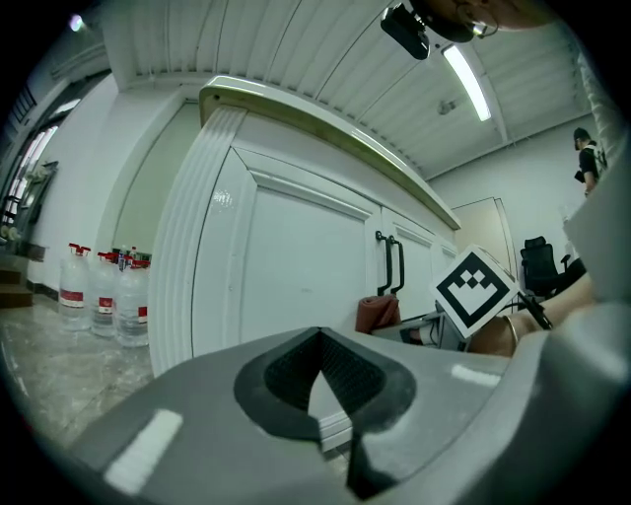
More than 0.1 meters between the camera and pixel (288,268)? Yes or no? yes
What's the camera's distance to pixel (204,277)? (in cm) Roughly 13.0 centimeters.
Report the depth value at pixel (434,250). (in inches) Maybe 15.8 inches.
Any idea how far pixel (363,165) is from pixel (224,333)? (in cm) Close to 37.0 centimeters.
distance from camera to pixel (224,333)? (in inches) Estimated at 5.1 inches.
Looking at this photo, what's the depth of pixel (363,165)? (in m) 0.284 meters.
